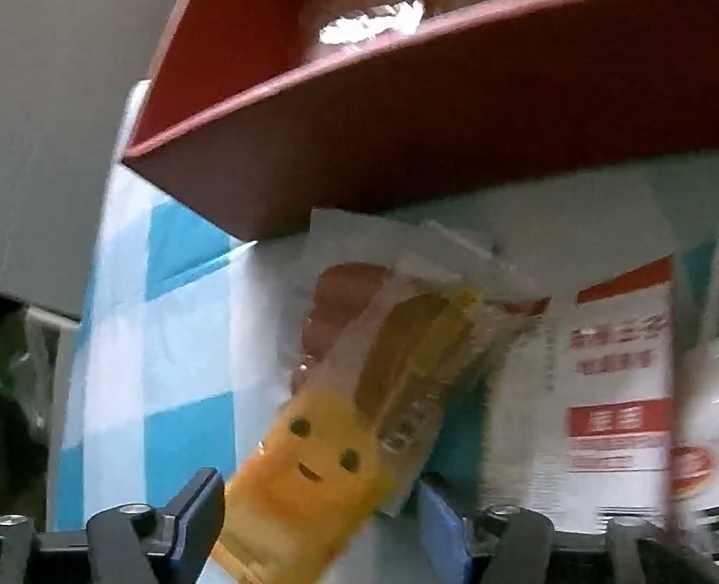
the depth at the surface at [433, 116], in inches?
6 in
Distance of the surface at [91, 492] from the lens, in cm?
25 cm
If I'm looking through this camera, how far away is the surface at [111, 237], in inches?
12 in
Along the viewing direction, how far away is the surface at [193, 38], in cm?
22 cm
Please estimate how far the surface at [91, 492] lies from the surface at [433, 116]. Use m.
0.23 m
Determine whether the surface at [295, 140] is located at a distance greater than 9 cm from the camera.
yes
